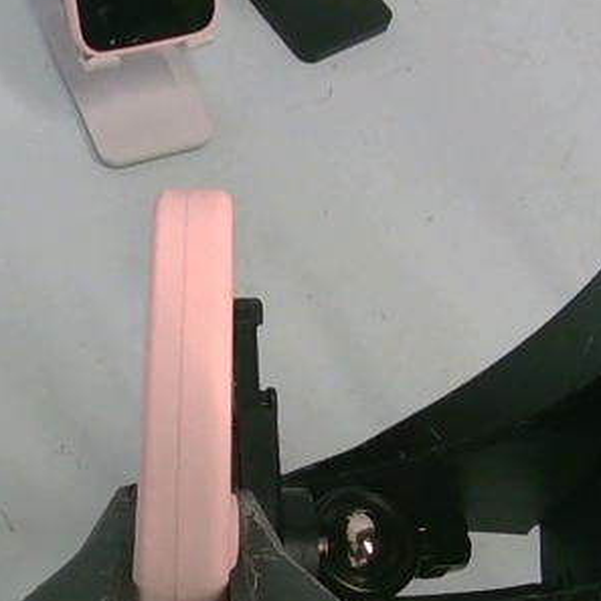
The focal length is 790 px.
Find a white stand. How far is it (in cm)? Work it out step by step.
Position in the image: (140, 104)
Edge pixels: (72, 93), (187, 55)
Apparent span = sqrt((187 - 72)^2 + (93 - 55)^2) = 121 px
Real span ≈ 7.1 cm
Distance from the camera = focal length * real span / apparent span = 790 * 7.1 / 121 = 46.4 cm
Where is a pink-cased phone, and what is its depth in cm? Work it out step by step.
Position in the image: (185, 514)
Edge pixels: (144, 439), (231, 439)
Apparent span = 231 - 144 = 87 px
Real span ≈ 1.2 cm
Distance from the camera = focal length * real span / apparent span = 790 * 1.2 / 87 = 10.9 cm
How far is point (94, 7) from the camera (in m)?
0.366
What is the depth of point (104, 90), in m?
0.430
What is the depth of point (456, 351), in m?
0.410
